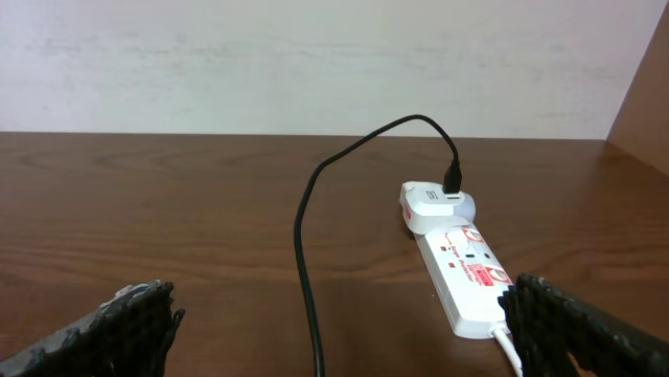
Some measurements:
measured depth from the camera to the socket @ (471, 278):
29.7 centimeters
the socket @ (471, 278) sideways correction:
12.3 centimeters to the right
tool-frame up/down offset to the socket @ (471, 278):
12.5 centimeters down
